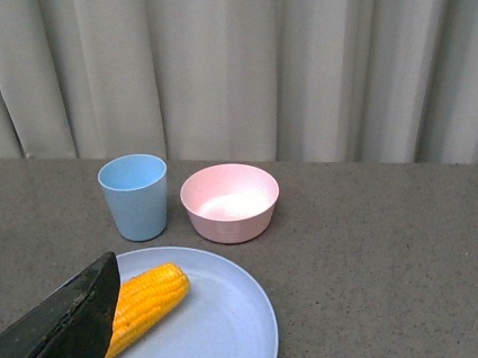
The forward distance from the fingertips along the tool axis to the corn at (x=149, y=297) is 21.0 centimetres.
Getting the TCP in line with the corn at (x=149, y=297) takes 10.7 centimetres to the left and 23.6 centimetres down.
